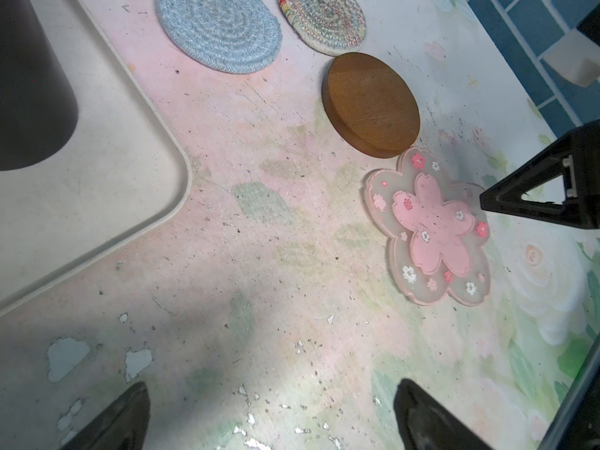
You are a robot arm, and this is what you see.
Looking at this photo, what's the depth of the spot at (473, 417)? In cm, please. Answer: 21.3 centimetres.
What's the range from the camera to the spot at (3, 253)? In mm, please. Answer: 117 millimetres.
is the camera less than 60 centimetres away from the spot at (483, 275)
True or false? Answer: True.
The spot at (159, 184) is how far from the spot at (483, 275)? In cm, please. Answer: 30.4 centimetres.
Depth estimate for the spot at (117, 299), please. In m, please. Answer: 0.135 metres.
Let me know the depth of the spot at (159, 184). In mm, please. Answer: 163 millimetres.
